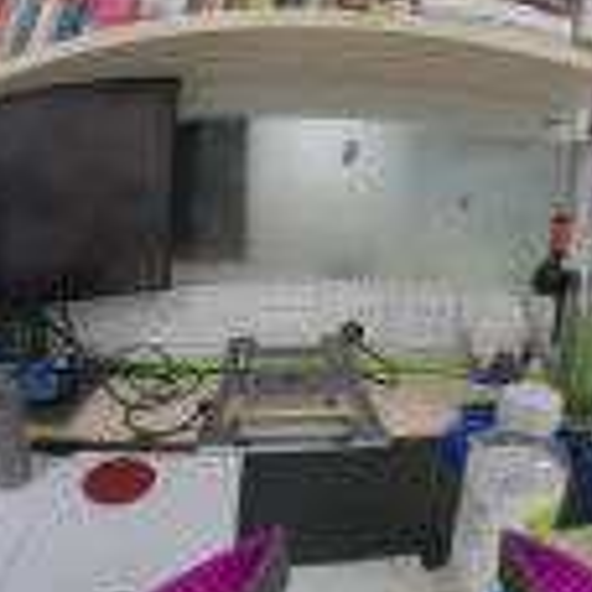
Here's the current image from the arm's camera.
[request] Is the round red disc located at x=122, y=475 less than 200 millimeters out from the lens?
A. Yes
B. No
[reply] B
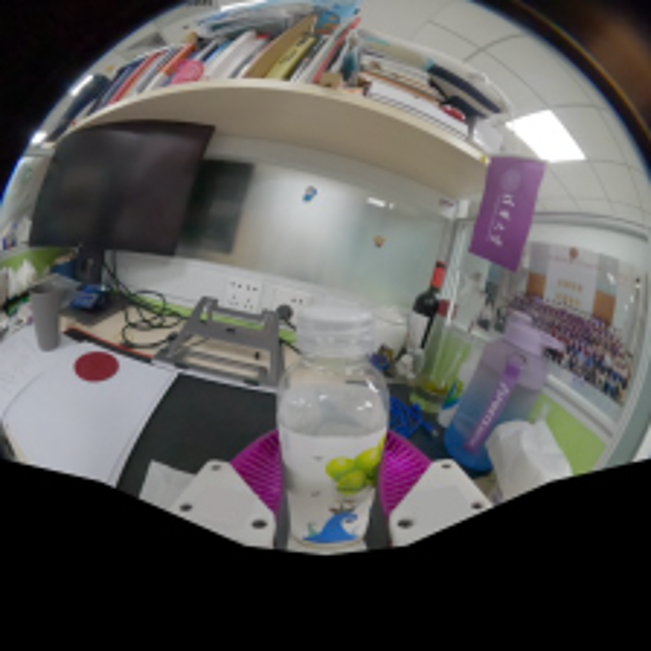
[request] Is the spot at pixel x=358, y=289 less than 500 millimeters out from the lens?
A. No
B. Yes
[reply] A
